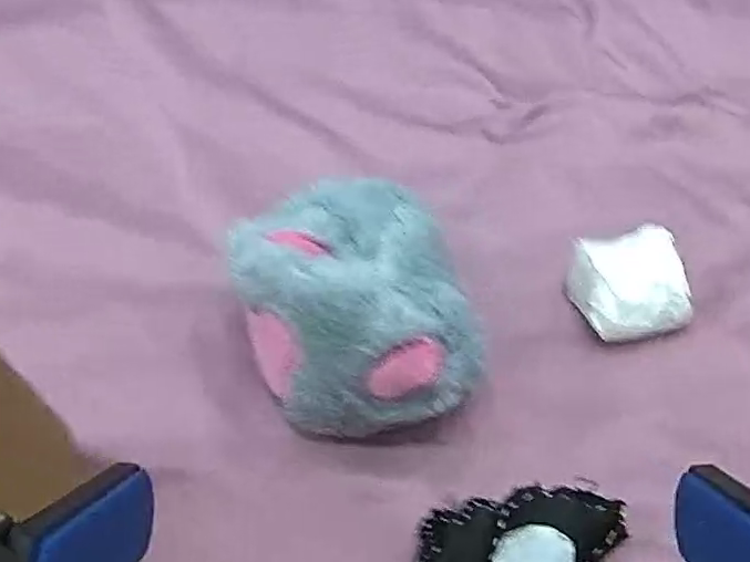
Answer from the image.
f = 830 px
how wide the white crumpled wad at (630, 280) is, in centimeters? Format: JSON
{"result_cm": 4.7}

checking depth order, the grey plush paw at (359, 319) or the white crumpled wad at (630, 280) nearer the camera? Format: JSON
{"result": "grey plush paw"}

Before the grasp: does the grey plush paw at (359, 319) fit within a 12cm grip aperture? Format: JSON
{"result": true}

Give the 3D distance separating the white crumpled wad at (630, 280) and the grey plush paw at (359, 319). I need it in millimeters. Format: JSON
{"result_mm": 114}

